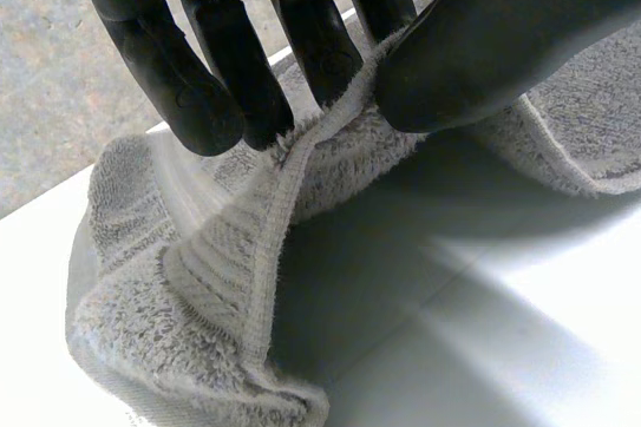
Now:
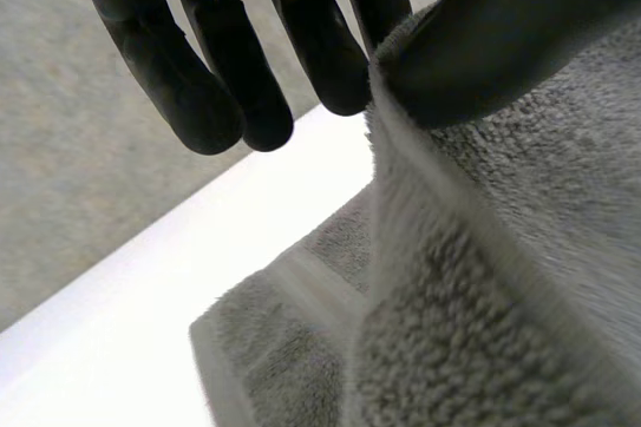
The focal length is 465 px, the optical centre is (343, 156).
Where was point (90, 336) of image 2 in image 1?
[75, 225]
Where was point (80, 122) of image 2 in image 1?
[81, 11]
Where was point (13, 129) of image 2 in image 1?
[10, 12]
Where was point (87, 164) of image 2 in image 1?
[88, 57]
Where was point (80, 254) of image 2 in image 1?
[80, 150]
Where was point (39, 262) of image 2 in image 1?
[38, 153]
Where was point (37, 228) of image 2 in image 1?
[35, 118]
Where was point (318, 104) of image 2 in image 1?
hidden
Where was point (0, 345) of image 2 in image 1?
out of view
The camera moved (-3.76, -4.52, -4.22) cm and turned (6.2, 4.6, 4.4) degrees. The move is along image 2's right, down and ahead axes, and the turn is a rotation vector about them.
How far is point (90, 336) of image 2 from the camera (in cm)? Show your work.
Match in image 1: (75, 225)
Lens distortion: small
Without the rotation = (75, 225) rotated by (-6.2, -4.6, -4.4) degrees = (24, 306)
Disparity in x = 24 − 90 = -66 px
Pixels from centre = 24 − 343 = -319 px
Depth = (focal length × move right − pixels from centre × move ahead) / disparity = (465 × (-3.76) − (-319) × (-4.22)) / (-66) = (-1748.4 − 1346.18) / (-66) = -3094.58 / (-66) = 46.9 cm
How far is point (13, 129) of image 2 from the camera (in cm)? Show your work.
Match in image 1: (10, 12)
Lens distortion: small
Without the rotation = (10, 12) rotated by (-6.2, -4.6, -4.4) degrees = (-49, 86)
Disparity in x = -49 − 13 = -62 px
Pixels from centre = -49 − 343 = -392 px
Depth = (focal length × move right − pixels from centre × move ahead) / disparity = (465 × (-3.76) − (-392) × (-4.22)) / (-62) = (-1748.4 − 1654.24) / (-62) = -3402.64 / (-62) = 54.9 cm
